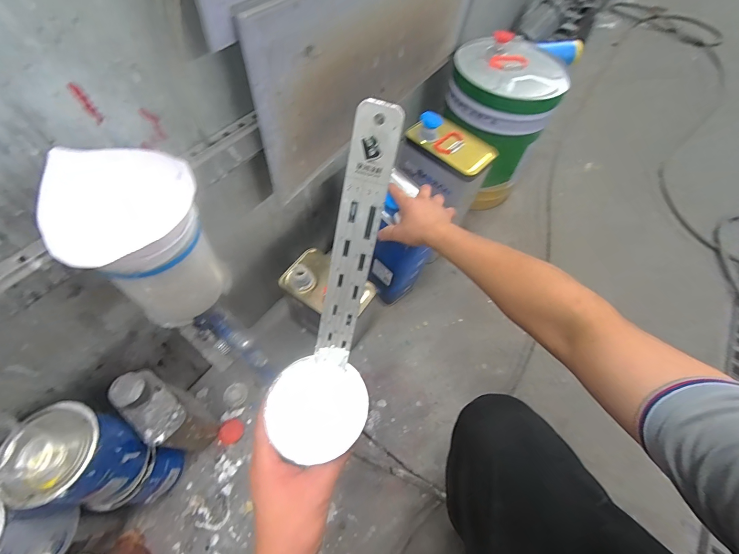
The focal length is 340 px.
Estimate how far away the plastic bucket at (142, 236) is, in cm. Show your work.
Endpoints: (41, 239), (208, 240)
Physical size ≈ 15.6 cm
Apparent size = √((208 - 41)² + (240 - 239)²) = 167 px
Distance from the camera = focal length · physical size / apparent size = 340 · 15.6 / 167 = 31.8 cm
